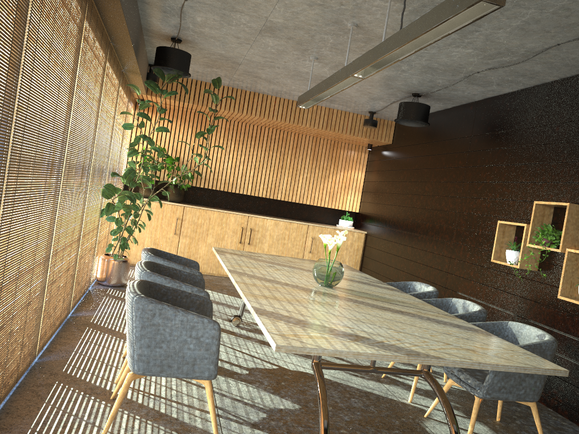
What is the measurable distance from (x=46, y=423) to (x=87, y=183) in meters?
2.87

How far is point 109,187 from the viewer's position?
21.4ft

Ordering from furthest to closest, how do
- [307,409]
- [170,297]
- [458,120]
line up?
[458,120]
[307,409]
[170,297]

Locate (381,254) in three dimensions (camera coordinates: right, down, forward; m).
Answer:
(1.74, 0.71, 9.45)

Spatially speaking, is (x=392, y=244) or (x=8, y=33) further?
(x=392, y=244)

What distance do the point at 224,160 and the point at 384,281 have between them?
405 centimetres

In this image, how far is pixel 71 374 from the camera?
4.05 metres

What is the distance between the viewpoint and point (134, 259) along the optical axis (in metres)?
9.29

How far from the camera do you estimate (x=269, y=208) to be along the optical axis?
1063 cm

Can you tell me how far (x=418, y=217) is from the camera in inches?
326

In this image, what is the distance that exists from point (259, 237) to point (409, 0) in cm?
620

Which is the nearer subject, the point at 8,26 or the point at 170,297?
the point at 8,26

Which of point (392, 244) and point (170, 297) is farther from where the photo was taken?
point (392, 244)

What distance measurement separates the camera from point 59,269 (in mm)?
4610

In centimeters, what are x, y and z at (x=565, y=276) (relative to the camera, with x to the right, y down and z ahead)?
(268, 58, 486)

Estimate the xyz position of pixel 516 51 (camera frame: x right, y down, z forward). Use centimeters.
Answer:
(227, -165, 501)

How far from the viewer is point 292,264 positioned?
5852mm

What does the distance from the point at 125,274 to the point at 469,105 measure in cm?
563

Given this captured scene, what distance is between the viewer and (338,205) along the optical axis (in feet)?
35.5

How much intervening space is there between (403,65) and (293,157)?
4.63 metres

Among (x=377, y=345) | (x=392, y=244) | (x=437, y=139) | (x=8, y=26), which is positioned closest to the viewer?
(x=8, y=26)

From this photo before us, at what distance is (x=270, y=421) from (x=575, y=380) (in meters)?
3.08

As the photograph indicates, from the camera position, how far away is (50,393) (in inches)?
144
